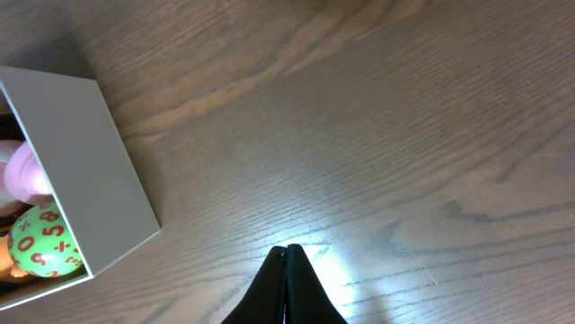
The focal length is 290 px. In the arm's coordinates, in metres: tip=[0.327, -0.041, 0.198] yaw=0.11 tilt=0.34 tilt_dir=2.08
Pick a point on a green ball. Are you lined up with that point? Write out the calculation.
Green ball: at (42, 247)
Going straight down, the gripper lands at: (313, 171)
Gap right in the picture ≈ -0.222 m
Gap up in the picture ≈ -0.057 m
Picture right, in the arm's axes = (cos(yaw), sin(yaw)) = (cos(0.11), sin(0.11)) = (0.994, 0.110)
Picture up, in the arm's axes = (-sin(yaw), cos(yaw)) = (-0.110, 0.994)
Move = gap right · picture right + gap up · picture up = -0.222 · (0.994, 0.110) + (-0.057) · (-0.110, 0.994) = (-0.214, -0.081) m
Target = tip + move = (0.327, -0.041) + (-0.214, -0.081) = (0.113, -0.122) m
Distance to move = √((-0.214)² + (-0.081)²) = 0.229 m
Lined up (within 0.02 m)? 0.229 ≥ 0.02, so no
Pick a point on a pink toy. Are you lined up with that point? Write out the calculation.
Pink toy: at (27, 184)
Going straight down, the gripper lands at: (313, 171)
Gap right in the picture ≈ -0.238 m
Gap up in the picture ≈ -0.005 m
Picture right, in the arm's axes = (cos(yaw), sin(yaw)) = (cos(0.11), sin(0.11)) = (0.994, 0.110)
Picture up, in the arm's axes = (-sin(yaw), cos(yaw)) = (-0.110, 0.994)
Move = gap right · picture right + gap up · picture up = -0.238 · (0.994, 0.110) + (-0.005) · (-0.110, 0.994) = (-0.236, -0.031) m
Target = tip + move = (0.327, -0.041) + (-0.236, -0.031) = (0.091, -0.072) m
Distance to move = √((-0.236)² + (-0.031)²) = 0.238 m
Lined up (within 0.02 m)? 0.238 ≥ 0.02, so no
